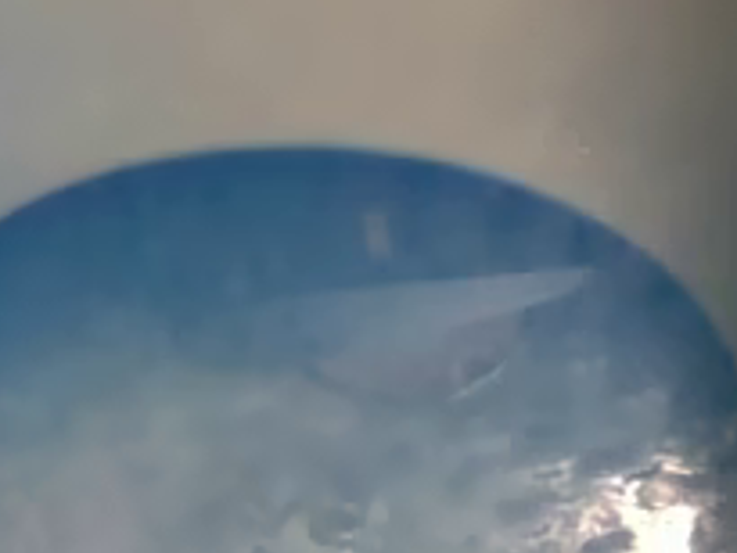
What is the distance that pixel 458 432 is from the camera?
0.198ft

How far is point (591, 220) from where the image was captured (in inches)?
2.09

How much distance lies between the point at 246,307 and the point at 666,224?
20 millimetres

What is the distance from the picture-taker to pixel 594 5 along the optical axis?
47 millimetres

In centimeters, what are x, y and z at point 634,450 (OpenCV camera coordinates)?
(1.4, 0.9, 6.0)

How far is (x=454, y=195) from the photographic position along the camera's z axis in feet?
0.173

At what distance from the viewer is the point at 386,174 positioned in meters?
0.052

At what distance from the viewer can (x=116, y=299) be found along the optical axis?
5.6 cm

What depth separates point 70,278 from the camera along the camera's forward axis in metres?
0.055

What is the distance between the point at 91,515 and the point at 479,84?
0.108ft

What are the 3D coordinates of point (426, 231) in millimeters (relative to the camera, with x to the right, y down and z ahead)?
(3, -2, 54)

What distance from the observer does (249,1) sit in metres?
0.048

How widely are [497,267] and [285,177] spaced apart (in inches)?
0.42

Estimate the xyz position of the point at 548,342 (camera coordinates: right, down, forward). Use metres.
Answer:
(0.009, 0.003, 0.057)

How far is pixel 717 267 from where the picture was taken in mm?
54

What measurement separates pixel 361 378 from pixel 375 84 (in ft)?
0.053
